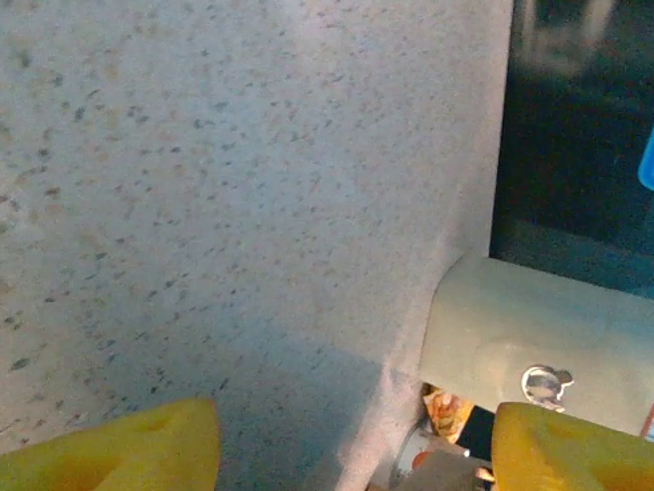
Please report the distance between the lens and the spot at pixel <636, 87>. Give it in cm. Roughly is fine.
About 46 centimetres.

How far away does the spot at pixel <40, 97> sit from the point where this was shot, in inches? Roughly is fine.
Somewhere near 5 inches.

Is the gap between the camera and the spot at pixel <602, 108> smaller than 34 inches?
yes

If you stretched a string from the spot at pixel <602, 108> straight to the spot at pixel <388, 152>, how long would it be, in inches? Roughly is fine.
Roughly 13 inches in a straight line.

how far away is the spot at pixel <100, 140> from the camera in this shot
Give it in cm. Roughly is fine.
About 13 centimetres from the camera.

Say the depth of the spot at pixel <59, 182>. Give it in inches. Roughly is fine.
Around 5 inches.

